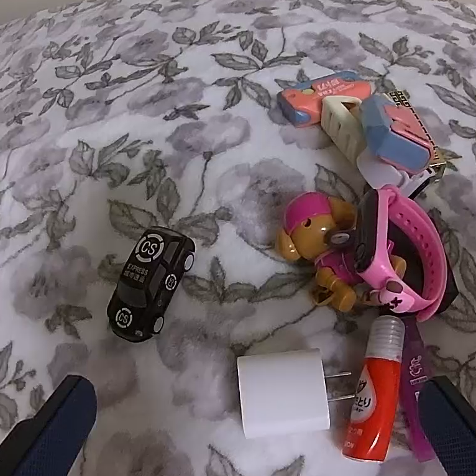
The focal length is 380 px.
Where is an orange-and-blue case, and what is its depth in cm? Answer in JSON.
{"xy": [393, 132], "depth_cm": 18.8}
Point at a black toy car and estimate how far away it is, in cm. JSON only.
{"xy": [151, 284], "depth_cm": 21.1}
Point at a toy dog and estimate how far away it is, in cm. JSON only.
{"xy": [319, 241], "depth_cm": 20.2}
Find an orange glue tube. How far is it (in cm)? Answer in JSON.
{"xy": [373, 402], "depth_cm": 17.0}
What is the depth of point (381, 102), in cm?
22.4
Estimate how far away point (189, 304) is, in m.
0.228
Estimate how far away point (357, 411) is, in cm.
17.4
